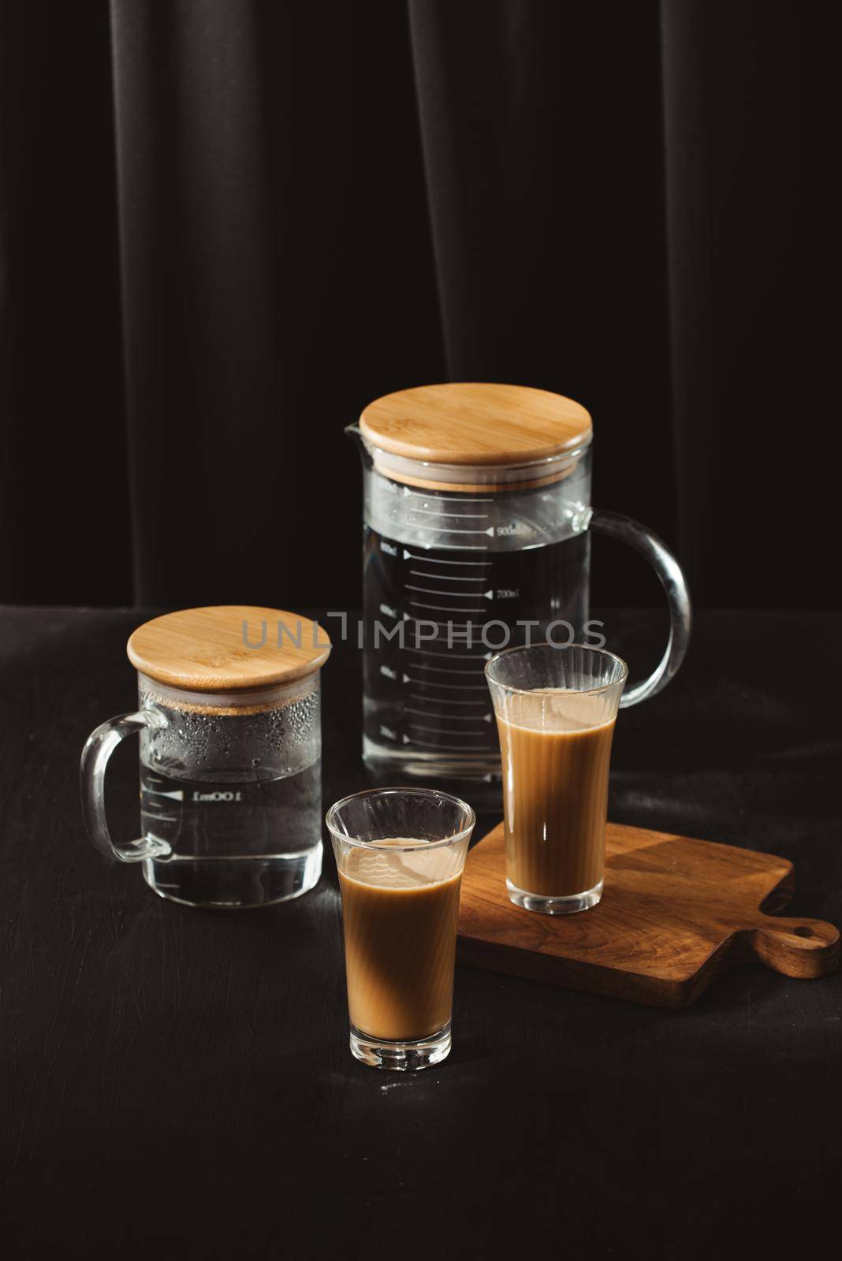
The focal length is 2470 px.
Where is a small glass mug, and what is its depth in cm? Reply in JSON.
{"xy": [219, 766], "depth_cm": 104.5}
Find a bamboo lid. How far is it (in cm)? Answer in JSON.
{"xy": [475, 422], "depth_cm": 113.7}
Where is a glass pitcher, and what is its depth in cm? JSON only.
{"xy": [479, 565], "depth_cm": 112.7}
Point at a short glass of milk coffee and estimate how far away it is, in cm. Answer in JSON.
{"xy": [400, 920], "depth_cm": 94.7}
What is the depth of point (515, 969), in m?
1.01
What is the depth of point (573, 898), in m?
1.04
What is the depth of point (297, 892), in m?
1.08
